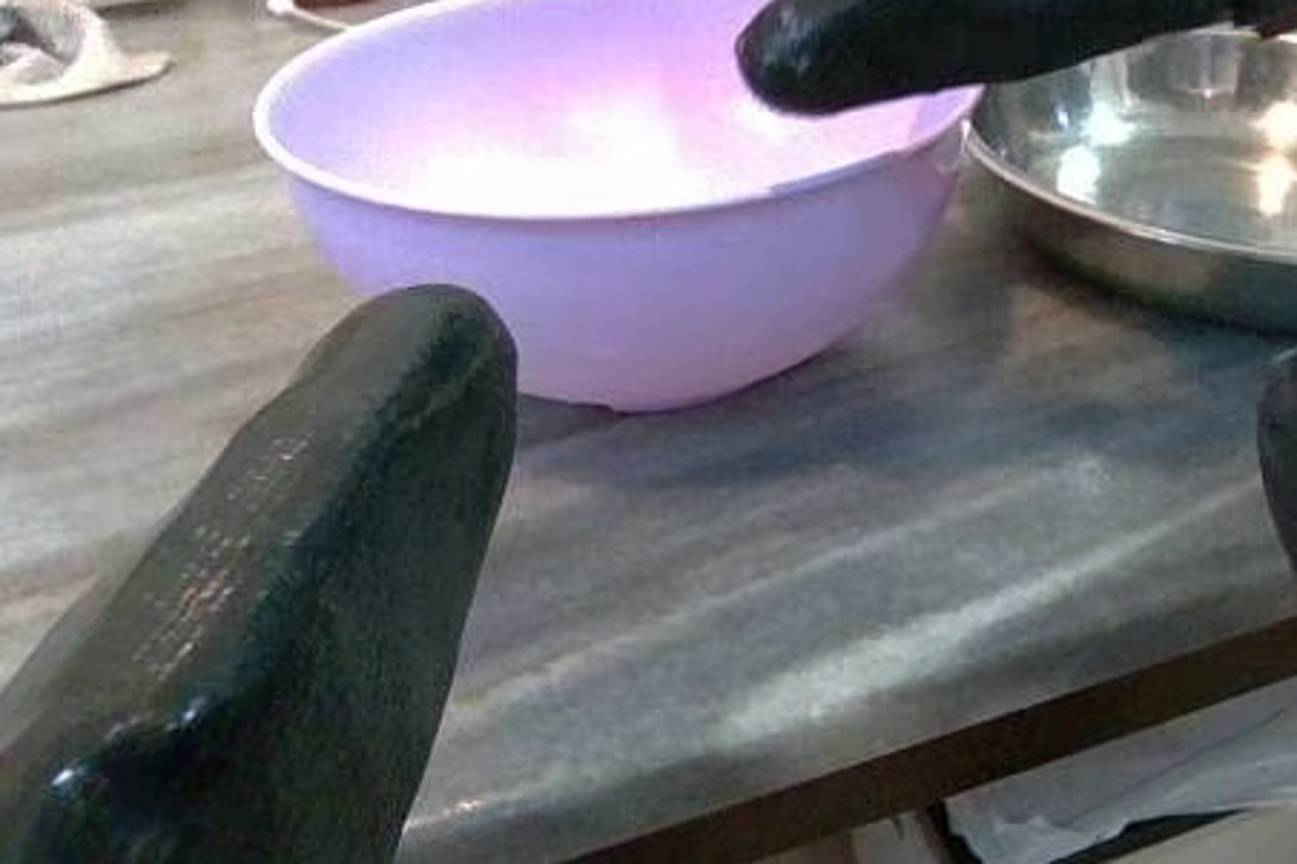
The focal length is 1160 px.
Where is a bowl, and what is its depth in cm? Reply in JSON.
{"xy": [558, 150], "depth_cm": 28.6}
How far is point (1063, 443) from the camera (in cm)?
22.7
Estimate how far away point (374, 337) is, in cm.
8.6
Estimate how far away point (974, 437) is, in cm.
22.9
